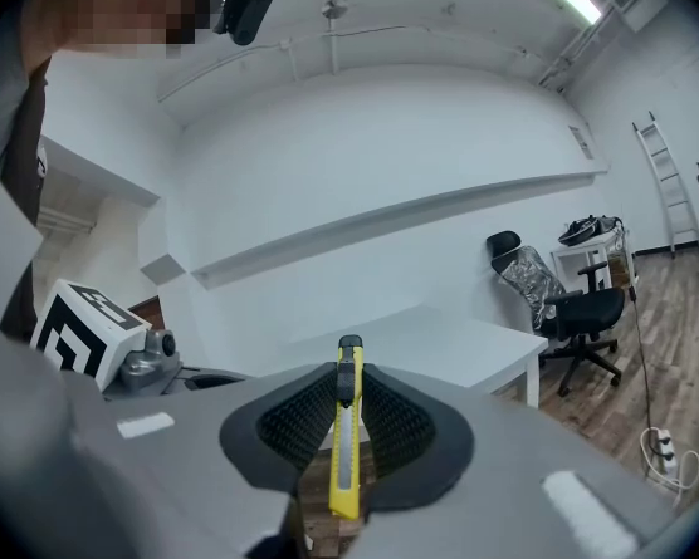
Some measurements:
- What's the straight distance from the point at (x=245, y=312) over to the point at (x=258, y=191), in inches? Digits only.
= 36.0
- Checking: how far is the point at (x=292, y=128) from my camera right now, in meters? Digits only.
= 1.240
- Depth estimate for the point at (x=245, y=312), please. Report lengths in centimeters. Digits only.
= 136.6
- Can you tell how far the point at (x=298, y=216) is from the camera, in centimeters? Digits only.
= 121.8
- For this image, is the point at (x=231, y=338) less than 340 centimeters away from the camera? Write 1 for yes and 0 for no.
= 1
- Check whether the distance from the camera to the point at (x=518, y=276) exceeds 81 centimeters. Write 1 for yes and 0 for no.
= 1
